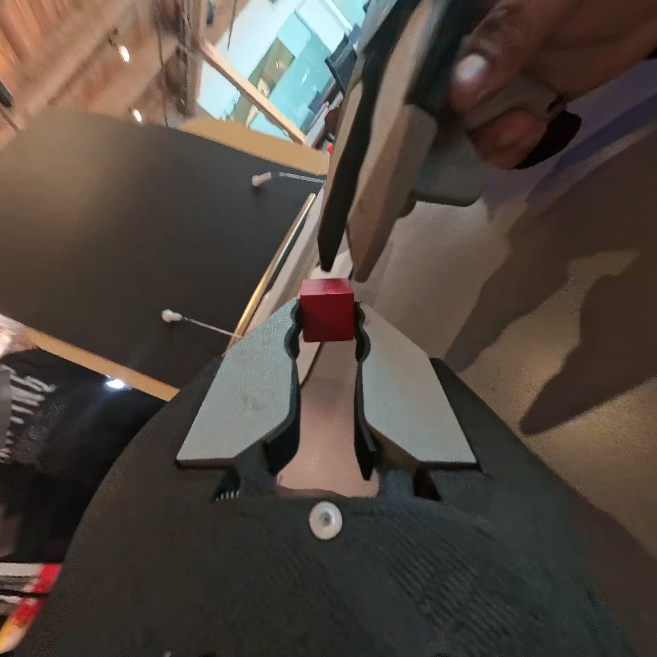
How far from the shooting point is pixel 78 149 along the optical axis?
1.153 ft

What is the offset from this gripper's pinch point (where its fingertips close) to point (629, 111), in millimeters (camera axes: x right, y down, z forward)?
(181, -115, 13)

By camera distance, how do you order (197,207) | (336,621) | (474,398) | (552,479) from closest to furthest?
1. (336,621)
2. (474,398)
3. (552,479)
4. (197,207)

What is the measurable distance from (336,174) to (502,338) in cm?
13.3

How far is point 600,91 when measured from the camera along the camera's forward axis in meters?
0.189

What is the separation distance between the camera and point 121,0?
3.225m

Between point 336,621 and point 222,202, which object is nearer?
point 336,621

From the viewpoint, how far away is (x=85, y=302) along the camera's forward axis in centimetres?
26.8

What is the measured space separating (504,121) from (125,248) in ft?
1.117

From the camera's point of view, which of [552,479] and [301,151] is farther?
[301,151]

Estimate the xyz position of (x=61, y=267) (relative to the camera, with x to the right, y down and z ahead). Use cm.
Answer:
(-27.4, -6.3, 28.3)

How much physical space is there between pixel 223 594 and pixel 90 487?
154.4cm

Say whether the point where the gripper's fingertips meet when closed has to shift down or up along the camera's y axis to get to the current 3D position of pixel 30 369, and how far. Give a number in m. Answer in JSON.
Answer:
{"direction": "down", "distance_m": 0.162}

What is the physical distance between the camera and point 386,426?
0.071m

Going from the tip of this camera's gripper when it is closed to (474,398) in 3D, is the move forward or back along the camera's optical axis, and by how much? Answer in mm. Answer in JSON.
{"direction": "back", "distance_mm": 73}

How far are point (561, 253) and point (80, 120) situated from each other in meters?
0.569

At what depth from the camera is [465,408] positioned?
0.076m

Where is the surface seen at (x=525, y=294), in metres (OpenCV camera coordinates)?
(0.115, -0.020, 0.160)

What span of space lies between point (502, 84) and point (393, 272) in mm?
183

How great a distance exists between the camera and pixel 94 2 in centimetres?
310.7

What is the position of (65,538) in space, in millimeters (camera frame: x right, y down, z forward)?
(-1147, 917, 1204)

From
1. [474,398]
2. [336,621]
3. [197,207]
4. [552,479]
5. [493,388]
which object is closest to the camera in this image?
[336,621]

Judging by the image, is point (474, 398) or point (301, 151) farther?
point (301, 151)

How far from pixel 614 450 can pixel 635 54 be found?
0.570 feet

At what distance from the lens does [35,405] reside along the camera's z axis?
98.9 cm

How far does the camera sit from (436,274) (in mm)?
232

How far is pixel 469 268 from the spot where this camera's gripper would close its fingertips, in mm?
122
